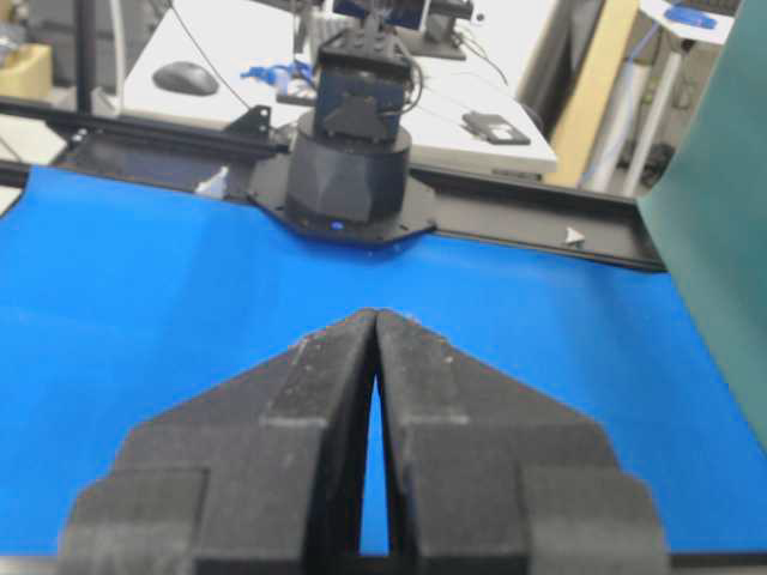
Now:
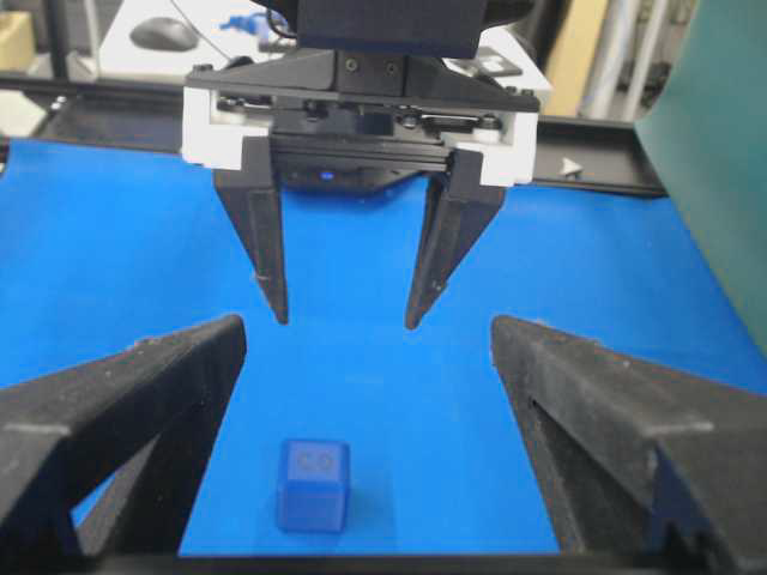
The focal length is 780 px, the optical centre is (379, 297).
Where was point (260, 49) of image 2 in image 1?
[278, 100]
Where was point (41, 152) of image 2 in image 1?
[59, 181]
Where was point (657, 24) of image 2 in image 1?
[660, 107]
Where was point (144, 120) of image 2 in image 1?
[162, 158]
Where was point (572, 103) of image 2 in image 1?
[574, 175]
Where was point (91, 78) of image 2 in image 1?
[114, 114]
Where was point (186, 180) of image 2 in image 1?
[202, 219]
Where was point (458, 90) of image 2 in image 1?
moved
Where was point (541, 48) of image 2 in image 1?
[547, 120]
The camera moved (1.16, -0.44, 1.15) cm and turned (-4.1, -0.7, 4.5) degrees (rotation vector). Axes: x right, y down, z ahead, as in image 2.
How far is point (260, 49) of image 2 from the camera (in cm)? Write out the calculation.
Same point in image 1: (278, 100)
Lens distortion: small
Corrected for the turn = (278, 100) rotated by (4.1, 0.7, -4.5) degrees = (268, 48)
Parallax in x = 268 - 260 = 8 px, too small to triangulate
Estimated depth: about 114.8 cm
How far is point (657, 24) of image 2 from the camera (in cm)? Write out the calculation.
Same point in image 1: (660, 107)
Lens distortion: small
Corrected for the turn = (660, 107) rotated by (4.1, 0.7, -4.5) degrees = (659, 23)
Parallax in x = 659 - 657 = 2 px, too small to triangulate
Estimated depth: about 235.1 cm
